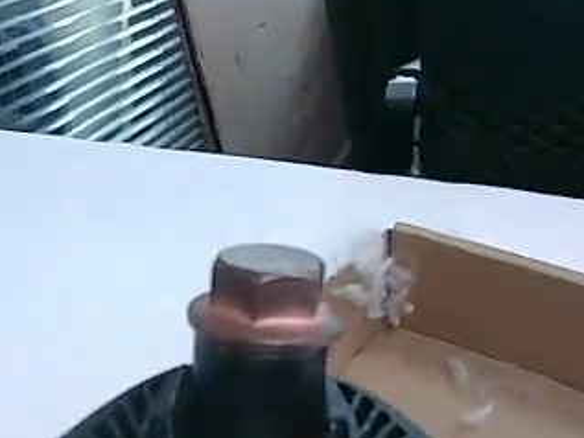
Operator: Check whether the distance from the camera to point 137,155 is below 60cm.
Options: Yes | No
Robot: Yes
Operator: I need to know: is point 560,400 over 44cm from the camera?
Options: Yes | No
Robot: No
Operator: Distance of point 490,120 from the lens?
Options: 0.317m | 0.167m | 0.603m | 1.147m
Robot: 0.603m
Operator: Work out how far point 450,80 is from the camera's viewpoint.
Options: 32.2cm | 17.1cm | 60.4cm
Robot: 60.4cm
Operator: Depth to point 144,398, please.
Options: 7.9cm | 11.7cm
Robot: 11.7cm
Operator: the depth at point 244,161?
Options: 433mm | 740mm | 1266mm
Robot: 433mm
